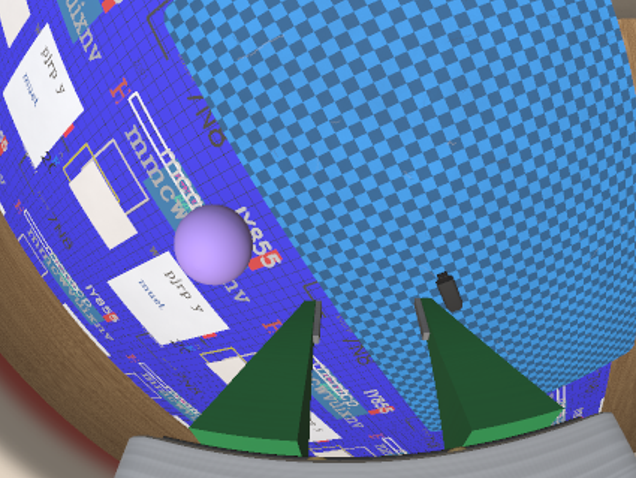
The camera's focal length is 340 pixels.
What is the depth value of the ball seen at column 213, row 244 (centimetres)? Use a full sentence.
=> The camera is separated from the ball seen at column 213, row 244 by 20.4 centimetres.
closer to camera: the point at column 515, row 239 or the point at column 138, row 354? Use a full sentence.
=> From the camera's viewpoint, the closer of the point at column 515, row 239 and the point at column 138, row 354 is the point at column 515, row 239.
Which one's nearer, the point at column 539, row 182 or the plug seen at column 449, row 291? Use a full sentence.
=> In the depth comparison of the point at column 539, row 182 and the plug seen at column 449, row 291, the closer one is the point at column 539, row 182.
